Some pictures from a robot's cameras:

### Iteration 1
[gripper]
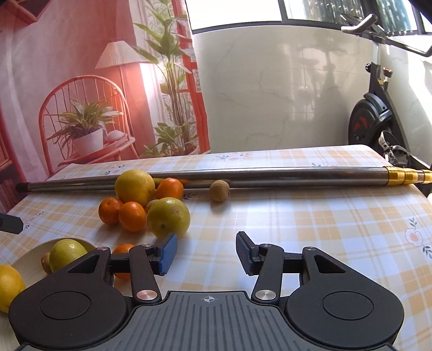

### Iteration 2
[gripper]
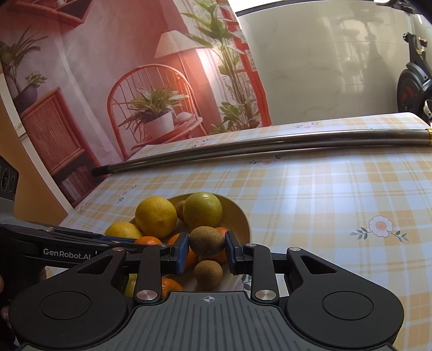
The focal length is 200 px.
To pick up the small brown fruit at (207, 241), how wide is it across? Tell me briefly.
Approximately 1.0 inches.
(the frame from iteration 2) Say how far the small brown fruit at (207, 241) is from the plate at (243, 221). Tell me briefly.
I'd say 3.4 inches.
